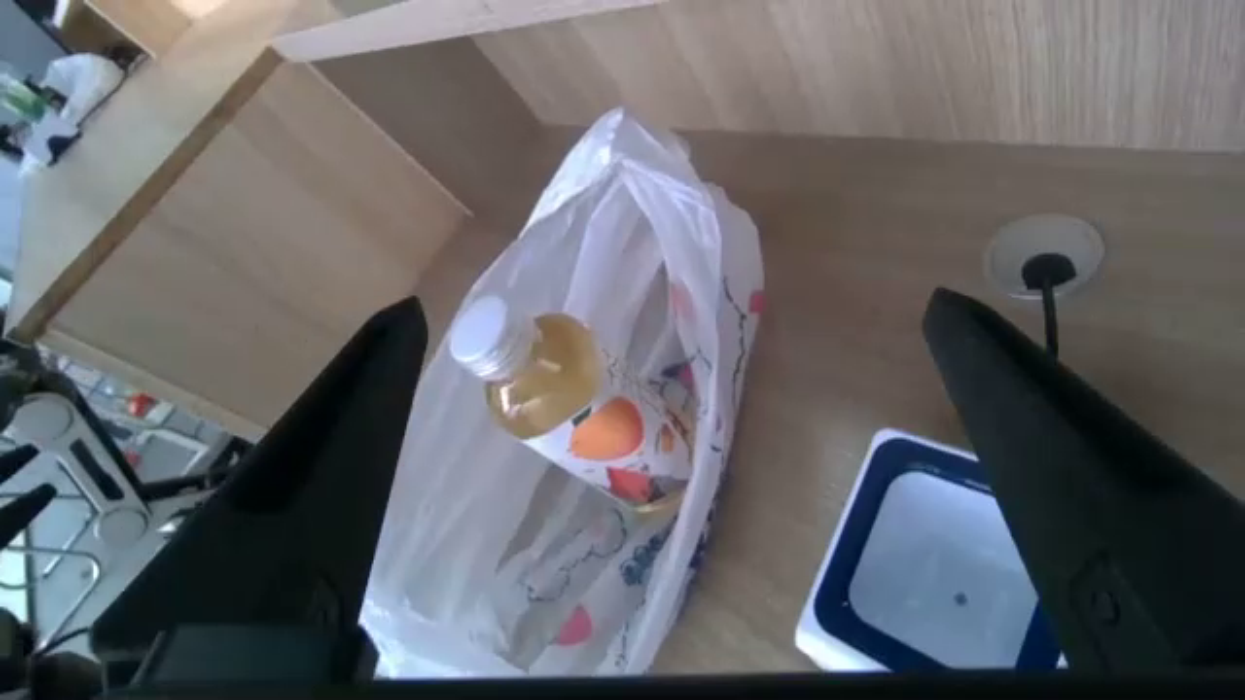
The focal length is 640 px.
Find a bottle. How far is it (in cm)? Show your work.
Pixel: (569, 397)
Edges: (534, 448), (615, 358)
Span in pixels = √((615 - 534)² + (448 - 358)²) = 121 px
True span ≈ 6.2 cm
Depth = focal length × true span / span in pixels = 640 × 6.2 / 121 = 32.8 cm
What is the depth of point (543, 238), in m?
0.45
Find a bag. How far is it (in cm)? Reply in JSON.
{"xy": [530, 582], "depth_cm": 41.2}
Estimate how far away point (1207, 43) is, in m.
0.28
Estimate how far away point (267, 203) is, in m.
0.61
